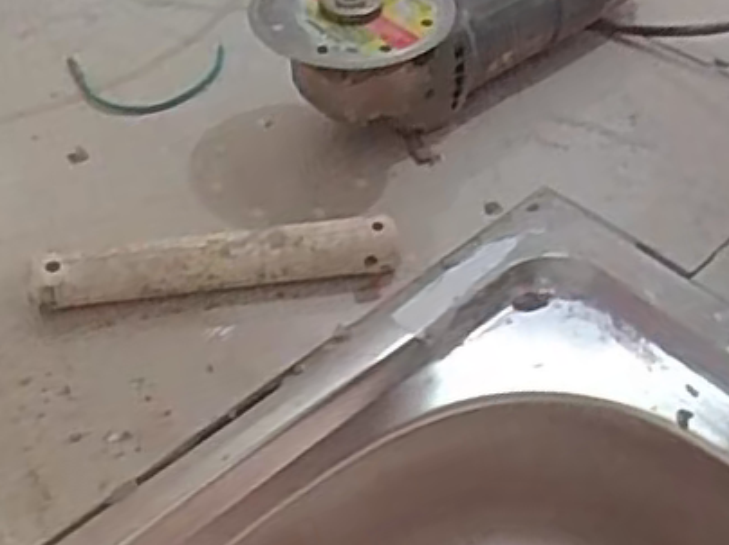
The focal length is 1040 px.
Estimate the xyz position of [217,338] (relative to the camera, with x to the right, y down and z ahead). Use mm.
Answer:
(-64, 29, 453)

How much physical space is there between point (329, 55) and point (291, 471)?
7.34 inches

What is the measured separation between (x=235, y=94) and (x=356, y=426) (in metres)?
0.224

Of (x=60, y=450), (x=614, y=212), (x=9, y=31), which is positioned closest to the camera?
(x=60, y=450)

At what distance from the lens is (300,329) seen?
45.9cm

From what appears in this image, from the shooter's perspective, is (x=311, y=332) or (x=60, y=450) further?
(x=311, y=332)

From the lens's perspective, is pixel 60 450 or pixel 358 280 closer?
pixel 60 450

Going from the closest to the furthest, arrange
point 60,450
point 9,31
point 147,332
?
1. point 60,450
2. point 147,332
3. point 9,31

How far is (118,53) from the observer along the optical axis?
23.80 inches

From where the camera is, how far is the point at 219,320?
1.517ft

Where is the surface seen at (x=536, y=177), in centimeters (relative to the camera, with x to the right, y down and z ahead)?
(8.8, -4.9, 53.9)

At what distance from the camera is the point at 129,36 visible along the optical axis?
0.621m

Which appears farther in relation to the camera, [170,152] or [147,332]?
[170,152]

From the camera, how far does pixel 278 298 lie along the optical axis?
471 millimetres

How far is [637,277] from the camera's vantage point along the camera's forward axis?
48.8 centimetres

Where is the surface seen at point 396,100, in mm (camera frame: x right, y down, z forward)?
(16, -85, 514)

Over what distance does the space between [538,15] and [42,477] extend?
1.133 feet

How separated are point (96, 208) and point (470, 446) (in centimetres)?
21.4

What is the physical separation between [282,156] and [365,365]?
14.5 centimetres

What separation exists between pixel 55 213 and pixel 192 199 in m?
0.068

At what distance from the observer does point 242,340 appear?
1.486ft

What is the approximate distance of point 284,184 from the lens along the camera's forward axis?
1.725 feet

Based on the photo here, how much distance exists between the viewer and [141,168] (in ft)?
1.742
